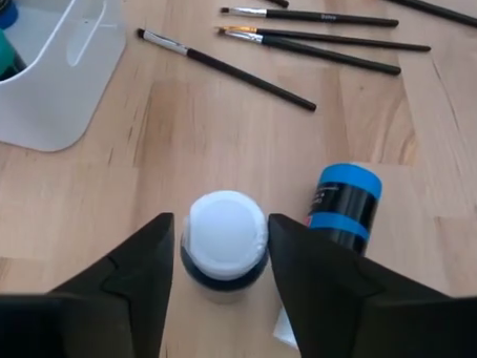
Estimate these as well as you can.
the white cap width (real) ... 2.5 cm
further back: the blue bottle or the white cap ... the blue bottle
